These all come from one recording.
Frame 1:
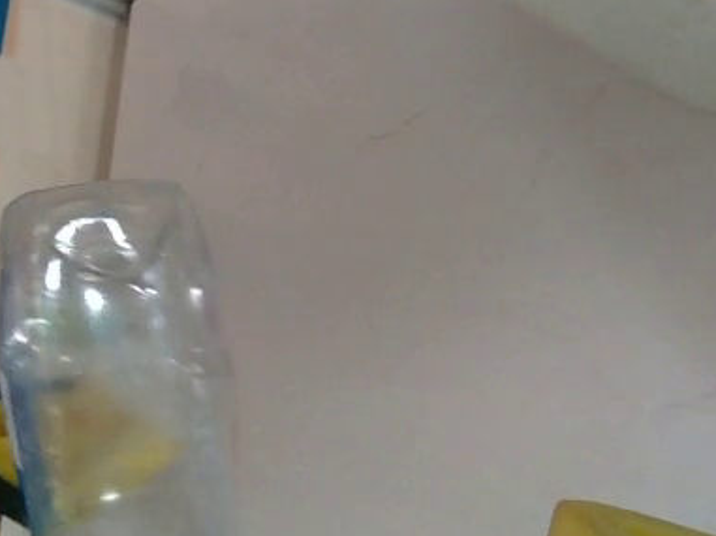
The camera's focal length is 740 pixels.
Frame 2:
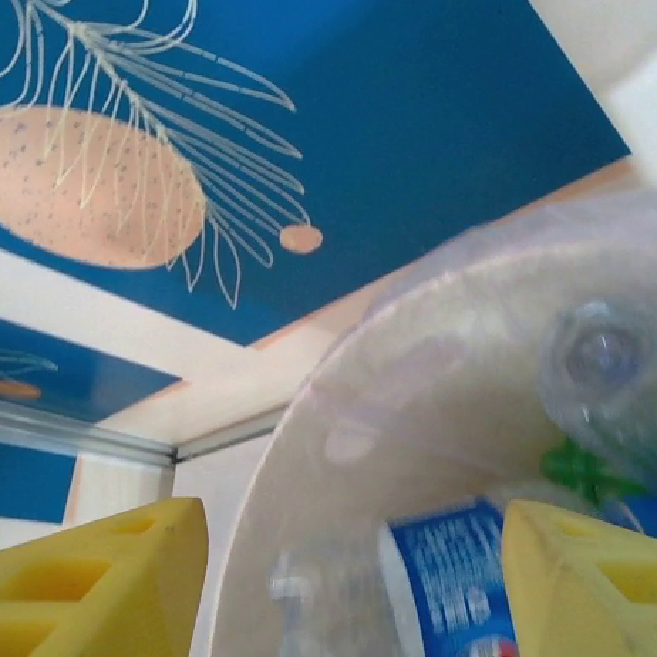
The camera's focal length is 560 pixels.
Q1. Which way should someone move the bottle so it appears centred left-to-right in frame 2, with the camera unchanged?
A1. Left

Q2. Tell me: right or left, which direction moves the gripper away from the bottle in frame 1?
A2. Right

